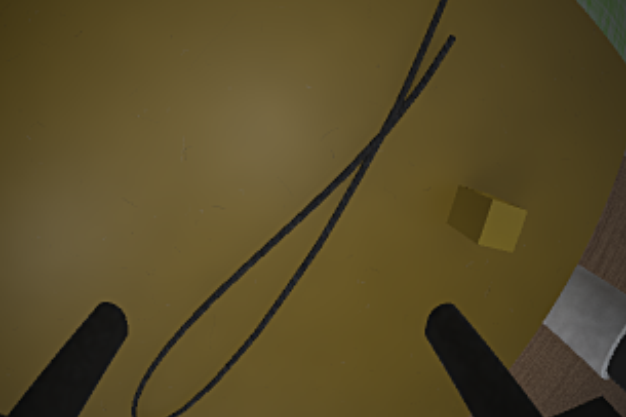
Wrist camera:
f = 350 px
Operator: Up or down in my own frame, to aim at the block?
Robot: Up.
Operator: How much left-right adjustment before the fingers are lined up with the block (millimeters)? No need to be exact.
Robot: 101 mm right.
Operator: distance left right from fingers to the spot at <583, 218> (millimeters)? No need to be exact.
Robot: 229 mm right.
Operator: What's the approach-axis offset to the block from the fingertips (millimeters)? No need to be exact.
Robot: 54 mm.
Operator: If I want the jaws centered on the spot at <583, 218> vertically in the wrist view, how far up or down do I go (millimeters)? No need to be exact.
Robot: 6 mm up.
